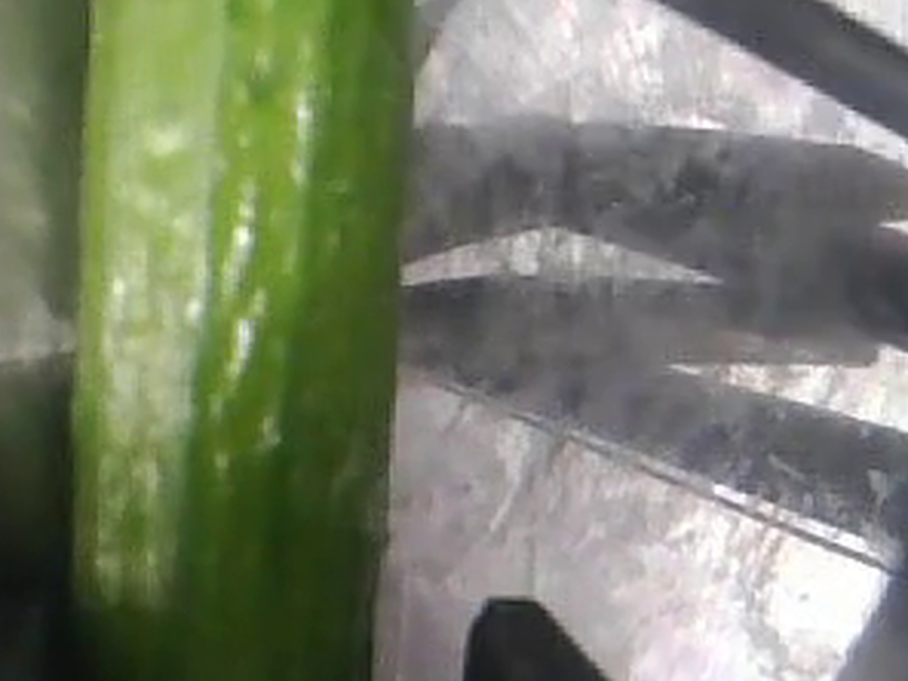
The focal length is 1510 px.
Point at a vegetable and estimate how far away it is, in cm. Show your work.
Location: (253, 4)
Endpoints: (74, 428), (387, 445)
Size in the image = √((387 − 74)² + (445 − 428)²) = 313 px
Actual size ≈ 2.2 cm
Depth = focal length × actual size / size in the image = 1510 × 2.2 / 313 = 10.6 cm
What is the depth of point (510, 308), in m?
0.14
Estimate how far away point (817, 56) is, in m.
0.15
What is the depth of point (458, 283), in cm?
13.3
